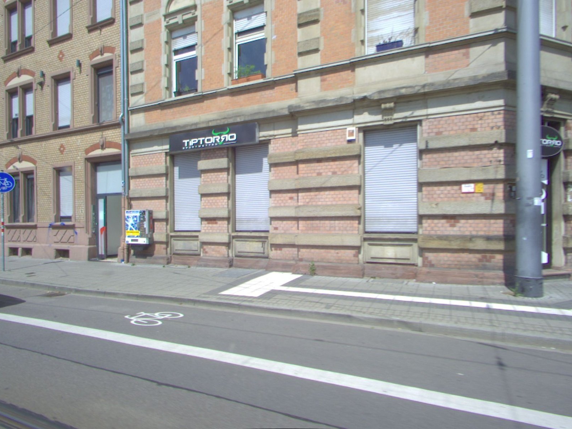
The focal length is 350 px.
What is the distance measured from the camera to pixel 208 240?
10.1 metres

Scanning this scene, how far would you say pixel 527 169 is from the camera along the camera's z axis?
6073 millimetres

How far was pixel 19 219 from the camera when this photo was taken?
14.6 meters

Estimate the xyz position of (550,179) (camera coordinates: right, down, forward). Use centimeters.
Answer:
(586, -74, 783)

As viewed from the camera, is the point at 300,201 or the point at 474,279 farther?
the point at 300,201

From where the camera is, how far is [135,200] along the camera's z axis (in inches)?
452

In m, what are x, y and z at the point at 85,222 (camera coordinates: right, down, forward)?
(-7.15, 0.29, 12.48)

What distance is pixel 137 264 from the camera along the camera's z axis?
10799 millimetres

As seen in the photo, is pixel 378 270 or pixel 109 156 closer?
pixel 378 270

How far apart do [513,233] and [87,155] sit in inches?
511

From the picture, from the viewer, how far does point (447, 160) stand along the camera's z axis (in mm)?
7393

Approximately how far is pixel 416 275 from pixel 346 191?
2.39 m

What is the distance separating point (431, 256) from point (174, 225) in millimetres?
7559

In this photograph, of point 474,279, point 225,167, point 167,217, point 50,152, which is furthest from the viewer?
point 50,152

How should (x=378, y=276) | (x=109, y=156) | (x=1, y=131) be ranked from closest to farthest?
(x=378, y=276)
(x=109, y=156)
(x=1, y=131)

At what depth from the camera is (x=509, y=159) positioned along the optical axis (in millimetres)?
6978

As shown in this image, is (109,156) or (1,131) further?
(1,131)

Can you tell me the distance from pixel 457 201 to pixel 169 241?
811 cm

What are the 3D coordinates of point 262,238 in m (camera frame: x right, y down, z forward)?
(-0.64, 0.63, 9.56)

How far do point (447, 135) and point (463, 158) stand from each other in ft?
1.94

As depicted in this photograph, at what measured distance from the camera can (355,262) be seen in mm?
8182

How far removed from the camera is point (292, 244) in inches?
353

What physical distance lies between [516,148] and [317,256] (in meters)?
4.69
